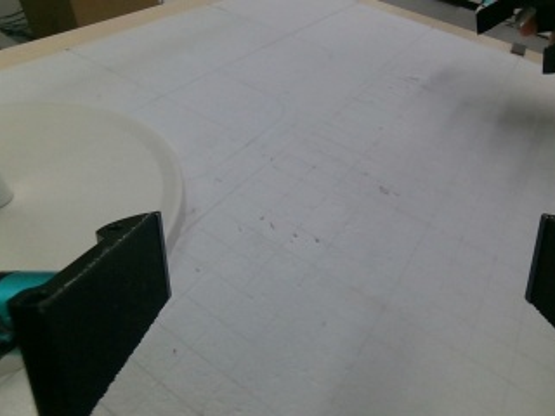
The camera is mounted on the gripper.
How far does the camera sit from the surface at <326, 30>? 0.499 meters.
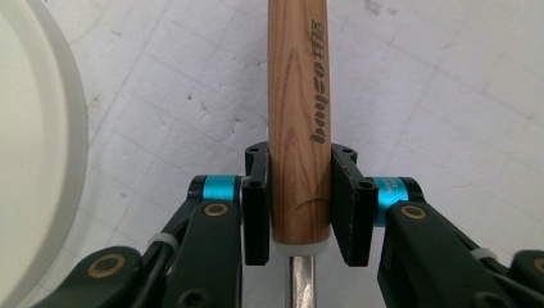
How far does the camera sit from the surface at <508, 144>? 0.127 meters.
